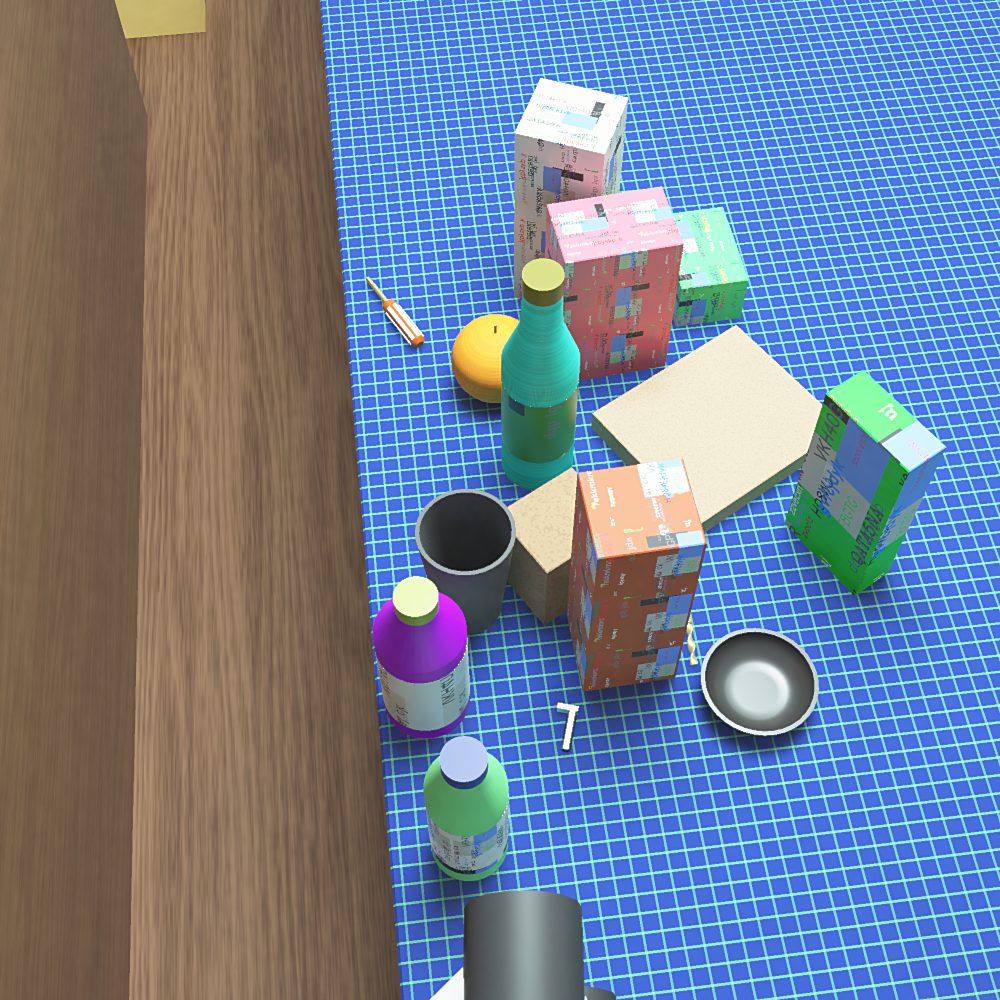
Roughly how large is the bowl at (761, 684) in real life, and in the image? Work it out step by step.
Physical size ≈ 8.6 cm
Opposite edges: (718, 640), (800, 723)
Apparent size = √((800 − 718)² + (723 − 640)²) = 117 px
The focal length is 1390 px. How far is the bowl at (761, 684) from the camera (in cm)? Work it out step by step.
Depth = focal length × physical size / apparent size = 1390 × 8.6 / 117 = 102.2 cm
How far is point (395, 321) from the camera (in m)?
1.234
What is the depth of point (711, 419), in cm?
115.9
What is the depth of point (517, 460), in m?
1.120
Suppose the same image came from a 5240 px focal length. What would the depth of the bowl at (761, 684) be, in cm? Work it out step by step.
Depth = focal length × physical size / apparent size = 5240 × 8.6 / 117 = 385.2 cm
